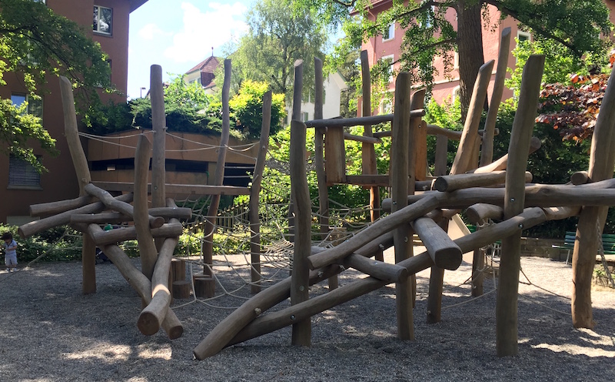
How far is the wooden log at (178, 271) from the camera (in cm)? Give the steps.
Edges: (178, 258), (178, 280)
Physical span: about 29.9 cm
Apparent span = 280 - 258 = 22 px
Focal length: about 590 px
Distance from the camera = focal length * physical span / apparent span = 590 * 29.9 / 22 = 801.9 cm
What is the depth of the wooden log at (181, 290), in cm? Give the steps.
Edges: (172, 289), (191, 289)
Physical span: about 24.6 cm
Apparent span = 191 - 172 = 19 px
Distance from the camera = focal length * physical span / apparent span = 590 * 24.6 / 19 = 763.9 cm
